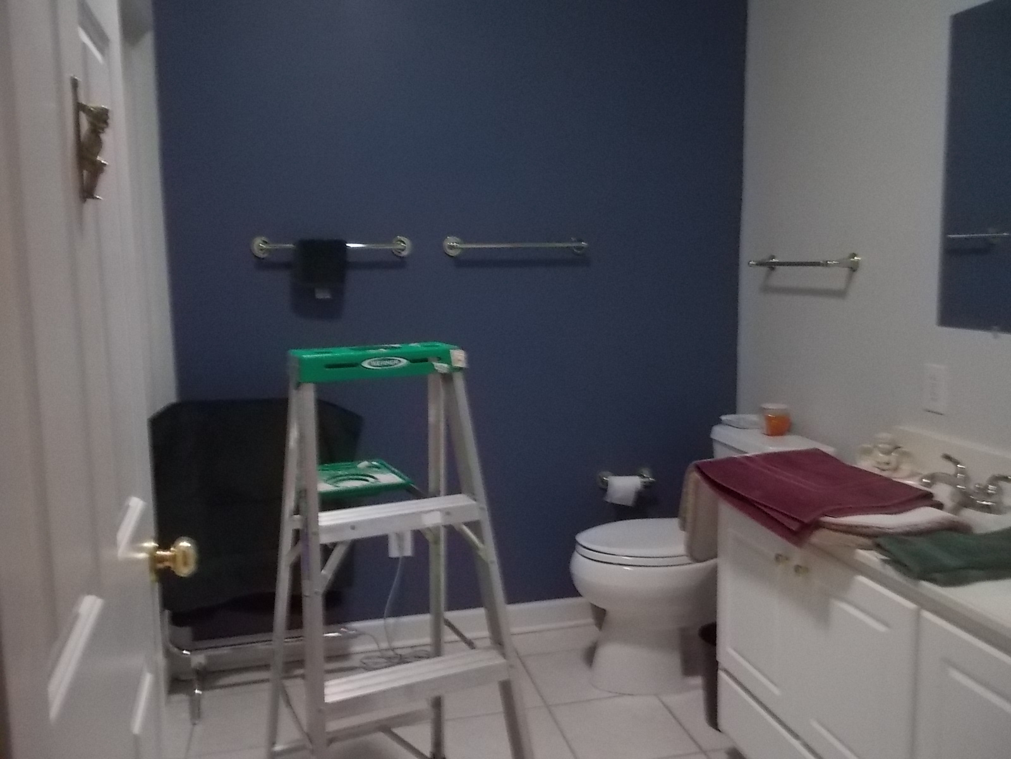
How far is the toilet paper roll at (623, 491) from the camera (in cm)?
303.1
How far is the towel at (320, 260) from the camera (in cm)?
269.2
